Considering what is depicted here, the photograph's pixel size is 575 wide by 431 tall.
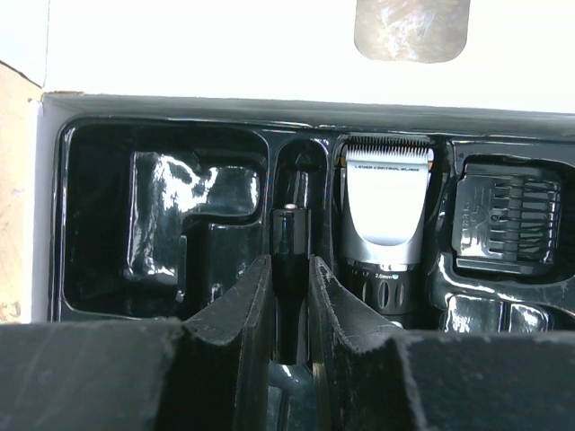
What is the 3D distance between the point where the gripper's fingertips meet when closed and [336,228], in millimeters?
29

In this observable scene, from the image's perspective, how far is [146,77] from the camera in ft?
0.52

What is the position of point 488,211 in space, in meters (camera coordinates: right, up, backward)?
(0.085, 0.004, -0.154)

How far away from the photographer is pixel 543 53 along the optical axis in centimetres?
13.6

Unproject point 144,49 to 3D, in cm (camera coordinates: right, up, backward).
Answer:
(-6.7, 7.7, -15.7)

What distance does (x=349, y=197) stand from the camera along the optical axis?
0.17 meters

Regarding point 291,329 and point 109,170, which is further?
point 109,170

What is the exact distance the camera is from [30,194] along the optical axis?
0.548ft

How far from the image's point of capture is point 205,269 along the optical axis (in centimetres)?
20.1

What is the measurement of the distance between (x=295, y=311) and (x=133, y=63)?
131 mm

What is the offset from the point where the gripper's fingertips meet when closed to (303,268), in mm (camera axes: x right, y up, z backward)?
(5, -2, 2)

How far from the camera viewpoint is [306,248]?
15.0cm

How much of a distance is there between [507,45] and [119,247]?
22.2cm

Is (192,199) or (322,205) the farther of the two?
(192,199)

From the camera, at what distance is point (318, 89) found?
0.15 meters

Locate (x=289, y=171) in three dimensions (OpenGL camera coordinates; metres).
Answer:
(-0.002, 0.023, -0.165)

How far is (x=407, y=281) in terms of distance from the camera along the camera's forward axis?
160 mm

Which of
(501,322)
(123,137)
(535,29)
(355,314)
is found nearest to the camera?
(355,314)

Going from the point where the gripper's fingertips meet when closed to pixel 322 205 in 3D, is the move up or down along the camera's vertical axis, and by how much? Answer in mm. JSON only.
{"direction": "up", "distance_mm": 25}

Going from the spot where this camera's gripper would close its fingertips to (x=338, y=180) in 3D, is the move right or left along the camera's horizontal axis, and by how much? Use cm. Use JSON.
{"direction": "right", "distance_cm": 2.2}

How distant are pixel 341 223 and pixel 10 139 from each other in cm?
23.2

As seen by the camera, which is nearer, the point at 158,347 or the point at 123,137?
the point at 158,347

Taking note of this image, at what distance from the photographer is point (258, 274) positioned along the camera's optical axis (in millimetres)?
118

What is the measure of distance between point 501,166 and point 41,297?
0.739 ft

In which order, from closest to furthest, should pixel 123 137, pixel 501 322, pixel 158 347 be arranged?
1. pixel 158 347
2. pixel 501 322
3. pixel 123 137

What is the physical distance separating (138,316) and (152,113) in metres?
0.10

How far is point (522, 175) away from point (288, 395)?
144 mm
